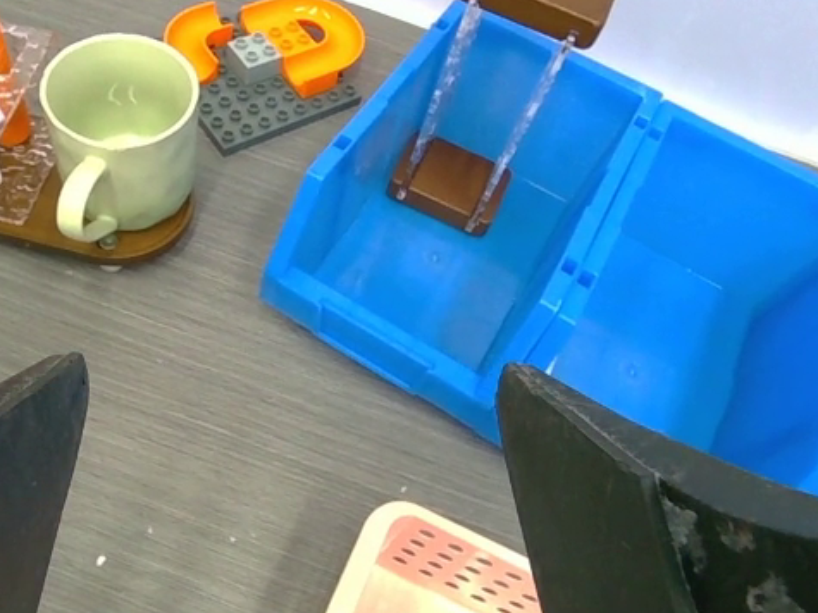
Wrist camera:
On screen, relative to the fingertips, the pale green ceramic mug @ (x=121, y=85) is higher.
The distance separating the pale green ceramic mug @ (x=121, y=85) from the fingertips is 36cm.
